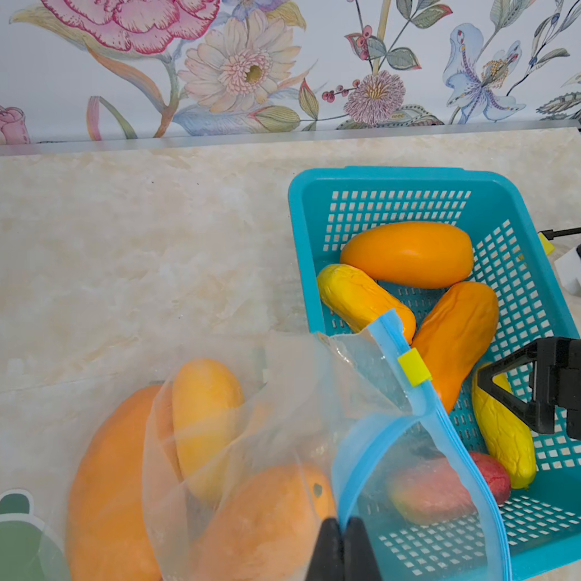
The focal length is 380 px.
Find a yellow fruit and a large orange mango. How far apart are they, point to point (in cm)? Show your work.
Yellow fruit: pixel (507, 437), depth ≈ 37.4 cm
Large orange mango: pixel (407, 253), depth ≈ 39.1 cm
Gap in the image plane ≈ 20.0 cm
Depth gap = 39.1 - 37.4 = 1.7 cm
Straight-line distance = √(gap in the image plane² + depth gap²) = √(20.0² + 1.7²) = 20.1 cm
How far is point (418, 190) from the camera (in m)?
0.397
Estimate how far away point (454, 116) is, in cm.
61.8
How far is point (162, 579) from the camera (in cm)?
25.0
